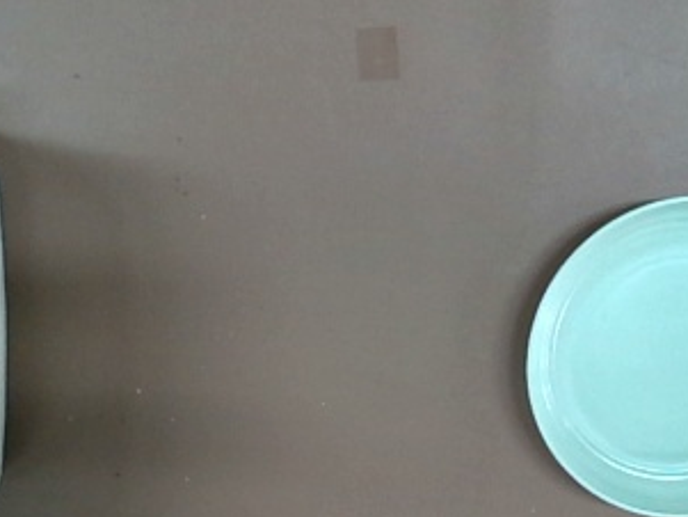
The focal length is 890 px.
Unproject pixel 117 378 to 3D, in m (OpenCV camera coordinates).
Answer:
(-0.140, 0.075, 0.553)

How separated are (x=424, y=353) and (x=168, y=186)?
0.185m

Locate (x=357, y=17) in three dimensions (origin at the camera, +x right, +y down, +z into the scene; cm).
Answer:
(0.9, -13.9, 52.6)

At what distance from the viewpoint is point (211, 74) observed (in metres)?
0.532

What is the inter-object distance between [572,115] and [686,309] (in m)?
0.137

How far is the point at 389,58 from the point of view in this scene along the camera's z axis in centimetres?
52.8

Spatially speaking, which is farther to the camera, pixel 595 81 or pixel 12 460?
pixel 12 460

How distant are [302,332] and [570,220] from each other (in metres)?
0.177

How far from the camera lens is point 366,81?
530 millimetres

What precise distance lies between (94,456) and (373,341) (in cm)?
19.1

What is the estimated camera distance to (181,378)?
1.812 ft

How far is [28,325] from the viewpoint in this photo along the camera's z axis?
55.1cm

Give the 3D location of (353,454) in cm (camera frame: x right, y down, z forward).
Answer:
(0.6, 12.4, 55.5)

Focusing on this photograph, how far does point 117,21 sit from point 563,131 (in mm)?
269

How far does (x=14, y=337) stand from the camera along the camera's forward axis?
1.811 ft

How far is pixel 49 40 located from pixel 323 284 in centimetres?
21.4

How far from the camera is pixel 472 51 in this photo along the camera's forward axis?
52.6 cm

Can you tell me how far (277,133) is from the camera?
1.753ft

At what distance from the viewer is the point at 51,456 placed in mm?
560
